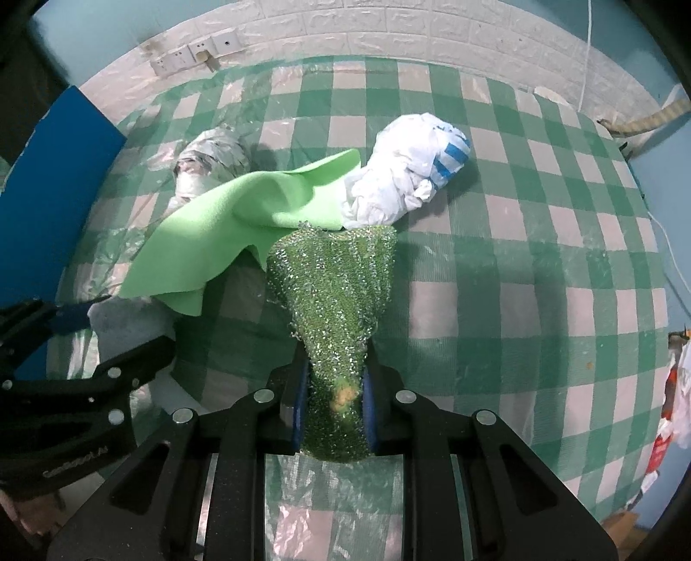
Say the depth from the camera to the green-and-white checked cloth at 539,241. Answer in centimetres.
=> 14.7 cm
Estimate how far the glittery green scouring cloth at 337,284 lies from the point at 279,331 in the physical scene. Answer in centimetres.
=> 5.8 cm
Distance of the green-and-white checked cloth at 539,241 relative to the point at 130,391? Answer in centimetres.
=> 25.9 cm
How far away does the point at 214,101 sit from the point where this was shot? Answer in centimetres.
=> 20.8 cm
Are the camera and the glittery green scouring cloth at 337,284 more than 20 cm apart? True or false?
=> false
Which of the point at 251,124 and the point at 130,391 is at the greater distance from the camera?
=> the point at 251,124
